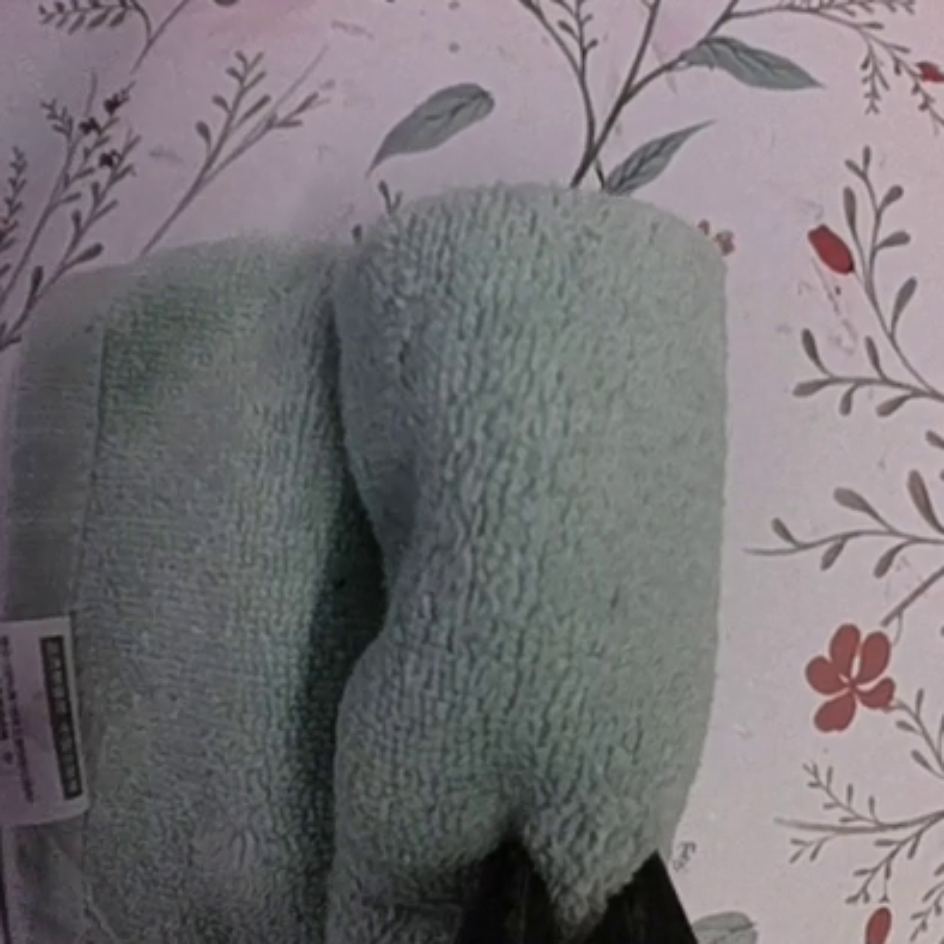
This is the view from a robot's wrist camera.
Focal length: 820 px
### Is the gripper to the left or right of the white tag in the image?
Right.

### Do your fingertips sit right of the green towel seen at 183,513?
Yes.

### Gripper should close in on the green towel seen at 183,513. Down or up in the image?
Up.

### To land on the white tag, should the green towel seen at 183,513 move up or down on screen?
Down.

